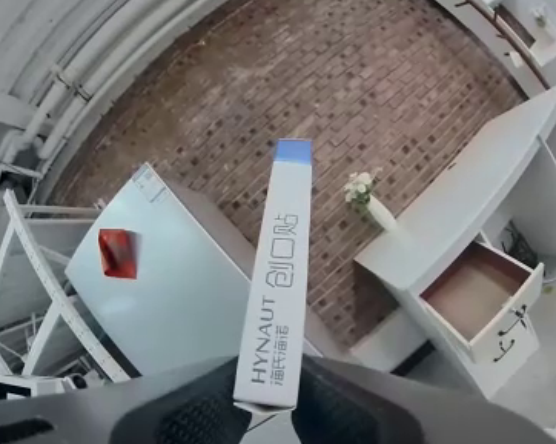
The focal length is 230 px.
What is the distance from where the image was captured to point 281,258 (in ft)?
0.334

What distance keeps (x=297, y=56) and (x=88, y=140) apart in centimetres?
145.3

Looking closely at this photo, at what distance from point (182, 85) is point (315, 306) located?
1.503 metres

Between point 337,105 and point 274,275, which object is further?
point 337,105

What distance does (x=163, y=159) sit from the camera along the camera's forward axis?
126.1cm

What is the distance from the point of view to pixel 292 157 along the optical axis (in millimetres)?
137

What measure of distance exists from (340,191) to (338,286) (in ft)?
1.629

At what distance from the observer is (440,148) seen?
1.152m

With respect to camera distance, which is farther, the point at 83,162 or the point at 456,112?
the point at 83,162

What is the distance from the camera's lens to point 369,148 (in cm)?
118.0

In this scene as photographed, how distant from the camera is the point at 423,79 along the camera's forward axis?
1.168 metres

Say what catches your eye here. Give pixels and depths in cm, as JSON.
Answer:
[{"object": "box", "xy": [278, 274], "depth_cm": 9.8}, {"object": "drawer", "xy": [481, 295], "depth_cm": 59.8}]

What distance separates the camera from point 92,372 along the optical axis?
91.5 cm

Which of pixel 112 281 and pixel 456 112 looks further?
pixel 456 112

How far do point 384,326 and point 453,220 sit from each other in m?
0.740

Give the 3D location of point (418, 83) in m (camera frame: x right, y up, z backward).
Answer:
(0.819, 0.830, -1.170)

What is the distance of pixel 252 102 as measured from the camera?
1233mm

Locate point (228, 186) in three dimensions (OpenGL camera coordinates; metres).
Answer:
(-0.265, 0.191, -1.227)
